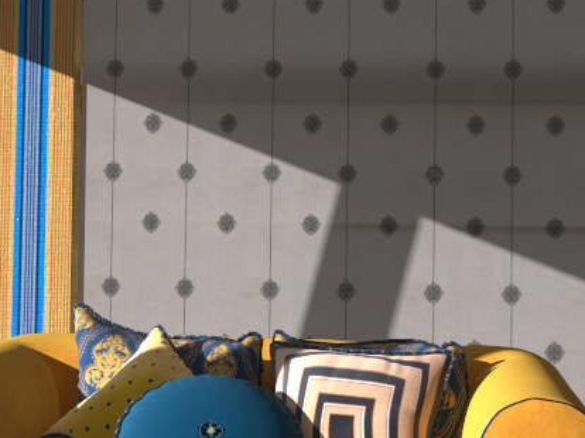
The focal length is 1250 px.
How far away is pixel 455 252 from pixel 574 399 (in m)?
2.04

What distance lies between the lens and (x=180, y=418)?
313cm

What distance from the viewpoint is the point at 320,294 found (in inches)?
201

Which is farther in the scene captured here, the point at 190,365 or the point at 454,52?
the point at 454,52

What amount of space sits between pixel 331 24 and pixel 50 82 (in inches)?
46.8

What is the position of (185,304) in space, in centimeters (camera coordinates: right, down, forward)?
(-44, 35, 515)

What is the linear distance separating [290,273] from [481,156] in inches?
35.6

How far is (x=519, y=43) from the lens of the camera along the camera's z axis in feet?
16.5

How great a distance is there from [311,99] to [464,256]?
88cm

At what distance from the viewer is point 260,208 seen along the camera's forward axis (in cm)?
512

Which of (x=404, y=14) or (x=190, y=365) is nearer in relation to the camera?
(x=190, y=365)

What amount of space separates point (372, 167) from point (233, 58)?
2.38ft

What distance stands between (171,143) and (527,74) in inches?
58.0

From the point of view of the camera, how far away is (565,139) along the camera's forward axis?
501 centimetres

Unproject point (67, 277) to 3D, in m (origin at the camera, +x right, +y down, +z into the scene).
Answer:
(-0.93, 0.24, 5.16)

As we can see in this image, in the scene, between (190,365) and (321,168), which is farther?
(321,168)

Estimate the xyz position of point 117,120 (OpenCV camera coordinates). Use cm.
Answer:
(-72, -41, 517)

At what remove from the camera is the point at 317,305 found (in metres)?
5.10

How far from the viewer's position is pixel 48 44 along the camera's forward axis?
516cm

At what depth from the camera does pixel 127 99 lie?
5166 mm

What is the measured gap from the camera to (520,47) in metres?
5.02
